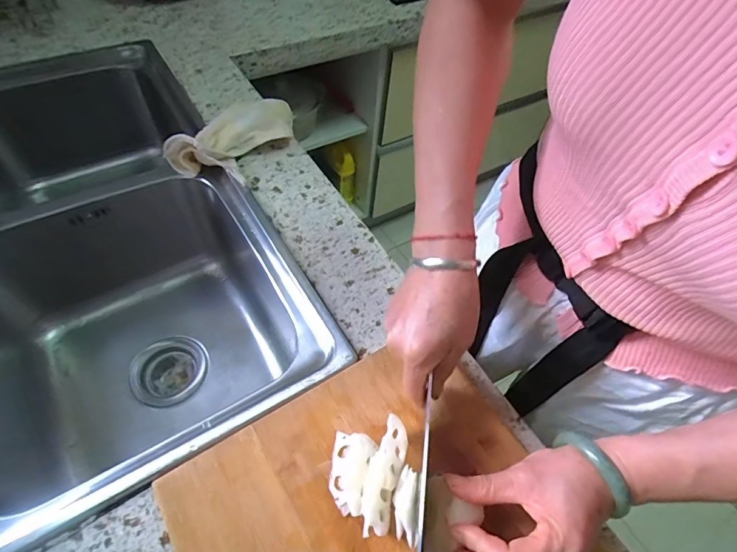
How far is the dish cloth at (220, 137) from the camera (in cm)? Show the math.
Opposite edges: (172, 168), (290, 107)
Real span ≈ 19.6 cm
Span in pixels = √((290 - 172)² + (168 - 107)²) = 133 px
Focal length ≈ 430 px
Depth = focal length · real span / span in pixels = 430 · 19.6 / 133 = 63.4 cm
